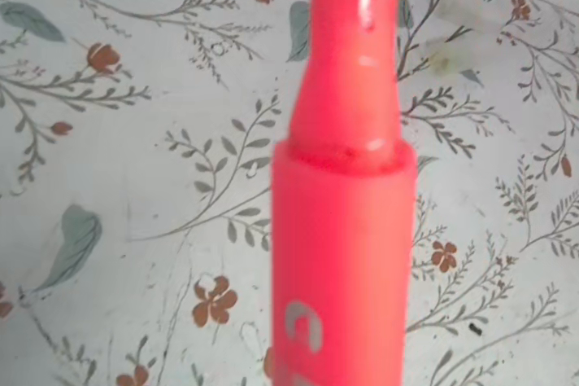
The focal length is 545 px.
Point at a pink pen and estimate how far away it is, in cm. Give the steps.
Pixel: (346, 193)
Endpoints: (272, 242), (412, 244)
Size in pixels = √((412 - 272)² + (244 - 242)²) = 140 px
Actual size ≈ 1.4 cm
Distance = focal length × actual size / size in pixels = 545 × 1.4 / 140 = 5.5 cm
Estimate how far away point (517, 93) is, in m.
0.303
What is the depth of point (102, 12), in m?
0.212
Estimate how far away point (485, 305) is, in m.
0.245
